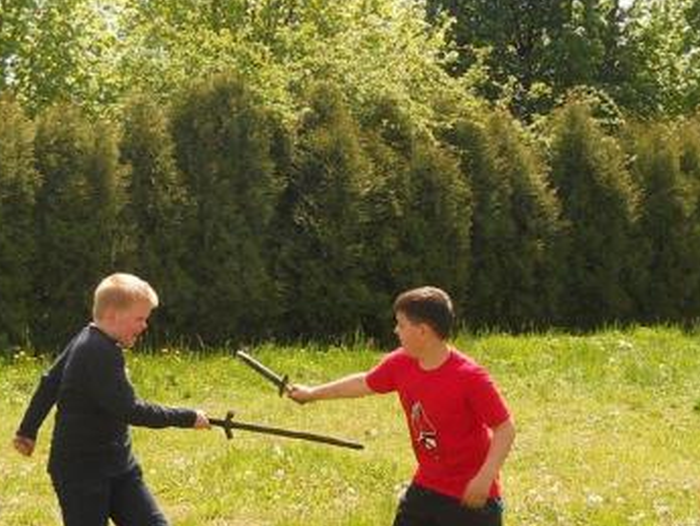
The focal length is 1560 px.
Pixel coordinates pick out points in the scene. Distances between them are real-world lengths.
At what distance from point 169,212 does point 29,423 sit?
15500 mm

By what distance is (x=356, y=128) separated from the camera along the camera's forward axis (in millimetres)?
25338

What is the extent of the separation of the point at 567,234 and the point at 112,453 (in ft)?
66.3

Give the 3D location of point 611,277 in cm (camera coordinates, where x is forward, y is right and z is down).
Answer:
(2792, 465, 26)

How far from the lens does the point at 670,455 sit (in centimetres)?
1471

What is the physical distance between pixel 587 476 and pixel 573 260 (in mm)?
14525

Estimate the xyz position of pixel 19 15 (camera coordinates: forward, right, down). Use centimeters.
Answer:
(3296, -698, -521)

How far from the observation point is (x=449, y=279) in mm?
25982

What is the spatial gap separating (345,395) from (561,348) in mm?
15763

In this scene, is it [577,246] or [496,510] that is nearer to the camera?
[496,510]

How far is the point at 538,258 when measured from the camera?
2708cm

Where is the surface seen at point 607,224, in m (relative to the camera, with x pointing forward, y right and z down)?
(27.96, 4.58, -0.67)

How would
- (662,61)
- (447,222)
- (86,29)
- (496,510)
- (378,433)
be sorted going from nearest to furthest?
1. (496,510)
2. (378,433)
3. (447,222)
4. (86,29)
5. (662,61)

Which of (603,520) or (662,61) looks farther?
(662,61)

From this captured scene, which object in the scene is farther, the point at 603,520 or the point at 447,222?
the point at 447,222

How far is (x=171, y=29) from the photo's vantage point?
108 ft

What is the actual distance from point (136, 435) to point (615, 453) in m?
4.80

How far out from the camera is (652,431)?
1631 centimetres

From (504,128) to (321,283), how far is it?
4865mm

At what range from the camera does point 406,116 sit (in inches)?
1036

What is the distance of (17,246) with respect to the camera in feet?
72.4

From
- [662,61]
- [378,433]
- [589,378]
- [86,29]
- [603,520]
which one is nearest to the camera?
[603,520]

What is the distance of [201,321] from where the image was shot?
23.8m
